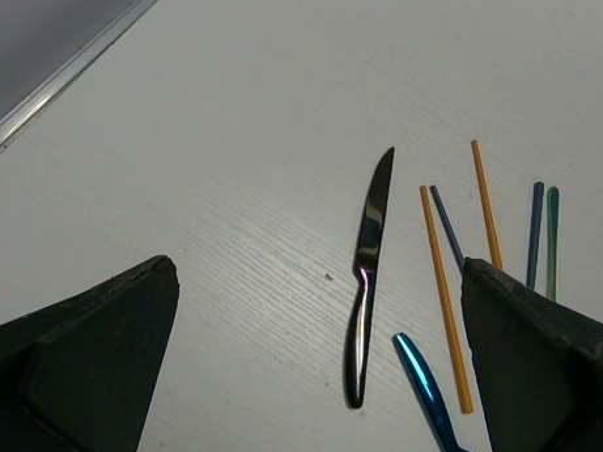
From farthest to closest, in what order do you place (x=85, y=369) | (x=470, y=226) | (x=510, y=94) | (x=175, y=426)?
(x=510, y=94) > (x=470, y=226) > (x=175, y=426) > (x=85, y=369)

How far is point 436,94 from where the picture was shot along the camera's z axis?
0.47m

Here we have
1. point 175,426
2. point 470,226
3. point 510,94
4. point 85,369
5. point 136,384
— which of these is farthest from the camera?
point 510,94

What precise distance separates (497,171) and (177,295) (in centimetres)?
38.4

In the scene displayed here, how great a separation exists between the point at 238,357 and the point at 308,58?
264 mm

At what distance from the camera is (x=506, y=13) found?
51.9 centimetres

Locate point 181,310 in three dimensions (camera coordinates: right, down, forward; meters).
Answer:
(-0.086, 0.061, 0.378)

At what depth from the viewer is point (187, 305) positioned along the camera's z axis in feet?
1.25

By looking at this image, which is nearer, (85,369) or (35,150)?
(85,369)

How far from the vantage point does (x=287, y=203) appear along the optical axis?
416 millimetres

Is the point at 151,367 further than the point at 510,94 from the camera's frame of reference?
No

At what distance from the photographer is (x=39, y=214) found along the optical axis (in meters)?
0.38

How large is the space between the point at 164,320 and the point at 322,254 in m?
0.27

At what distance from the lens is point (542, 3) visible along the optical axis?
0.53m

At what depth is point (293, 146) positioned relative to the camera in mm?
431

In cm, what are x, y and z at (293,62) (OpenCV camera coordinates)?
(-0.6, -14.6, 45.4)

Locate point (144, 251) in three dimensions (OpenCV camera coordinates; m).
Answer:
(-0.114, 0.018, 0.385)

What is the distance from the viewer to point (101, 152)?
400mm

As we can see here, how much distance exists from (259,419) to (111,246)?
16.4 centimetres

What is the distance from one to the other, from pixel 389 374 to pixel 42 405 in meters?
0.34

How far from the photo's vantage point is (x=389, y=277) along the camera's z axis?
16.29 inches

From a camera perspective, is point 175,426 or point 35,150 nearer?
point 175,426

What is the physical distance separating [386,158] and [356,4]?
0.16m
